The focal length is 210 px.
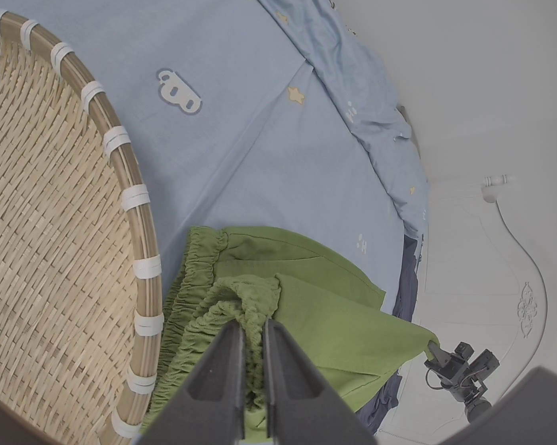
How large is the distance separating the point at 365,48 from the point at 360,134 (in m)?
0.306

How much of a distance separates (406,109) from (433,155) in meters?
0.394

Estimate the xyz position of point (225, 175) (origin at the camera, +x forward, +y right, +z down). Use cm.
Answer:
(19.0, -5.0, -4.5)

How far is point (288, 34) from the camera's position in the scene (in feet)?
0.966

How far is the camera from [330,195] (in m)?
0.331

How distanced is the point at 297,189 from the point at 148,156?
18.3 cm

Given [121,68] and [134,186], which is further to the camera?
[121,68]

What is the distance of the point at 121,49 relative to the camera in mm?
113

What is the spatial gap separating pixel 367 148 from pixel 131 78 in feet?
1.589

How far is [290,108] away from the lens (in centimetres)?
27.5

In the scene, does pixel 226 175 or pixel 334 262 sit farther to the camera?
pixel 334 262

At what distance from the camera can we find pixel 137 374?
0.213ft

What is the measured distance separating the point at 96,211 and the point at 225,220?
0.362 feet

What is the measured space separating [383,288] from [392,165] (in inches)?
13.12

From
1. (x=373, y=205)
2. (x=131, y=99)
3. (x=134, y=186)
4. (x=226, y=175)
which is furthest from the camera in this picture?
(x=373, y=205)

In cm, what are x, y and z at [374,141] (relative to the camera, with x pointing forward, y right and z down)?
(45.9, 23.4, -19.1)

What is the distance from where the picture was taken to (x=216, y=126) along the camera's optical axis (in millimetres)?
185

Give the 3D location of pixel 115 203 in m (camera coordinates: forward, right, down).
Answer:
(0.094, -0.091, -0.010)

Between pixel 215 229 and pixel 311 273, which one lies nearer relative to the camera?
pixel 215 229

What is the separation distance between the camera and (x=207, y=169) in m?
0.176

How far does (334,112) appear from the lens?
0.384m

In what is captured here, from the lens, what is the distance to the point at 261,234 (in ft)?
0.654

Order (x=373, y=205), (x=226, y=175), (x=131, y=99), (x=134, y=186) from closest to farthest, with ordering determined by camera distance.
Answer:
1. (x=134, y=186)
2. (x=131, y=99)
3. (x=226, y=175)
4. (x=373, y=205)
